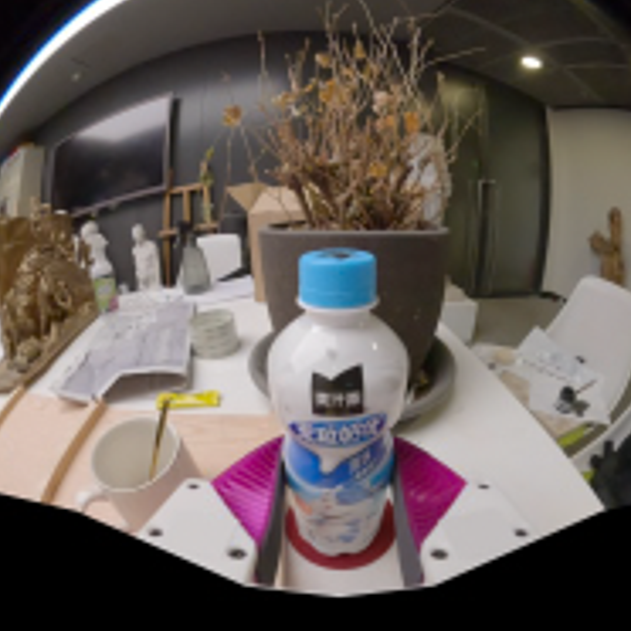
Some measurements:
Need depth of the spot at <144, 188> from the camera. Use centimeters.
194.6 centimeters.

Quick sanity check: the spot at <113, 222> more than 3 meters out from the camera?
No.

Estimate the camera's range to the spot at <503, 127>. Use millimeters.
2254 millimeters.

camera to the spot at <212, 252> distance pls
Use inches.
63.1 inches.

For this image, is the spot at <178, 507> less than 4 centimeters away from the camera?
No.

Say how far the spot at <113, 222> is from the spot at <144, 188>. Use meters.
0.450 meters.

